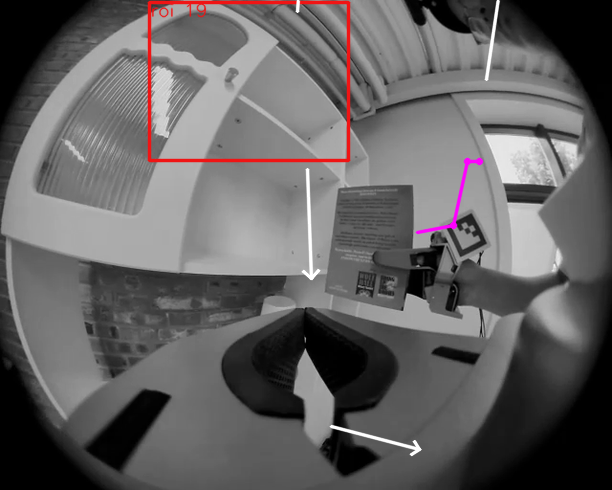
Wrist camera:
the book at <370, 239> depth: 10.7 inches
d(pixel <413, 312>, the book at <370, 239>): 30.8 inches
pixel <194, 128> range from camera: 5.5 inches
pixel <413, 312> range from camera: 27.4 inches
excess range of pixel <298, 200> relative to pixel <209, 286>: 6.0 inches
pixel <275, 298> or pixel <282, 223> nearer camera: pixel <275, 298>
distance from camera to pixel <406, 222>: 9.6 inches
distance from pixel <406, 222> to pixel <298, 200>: 17.1 inches
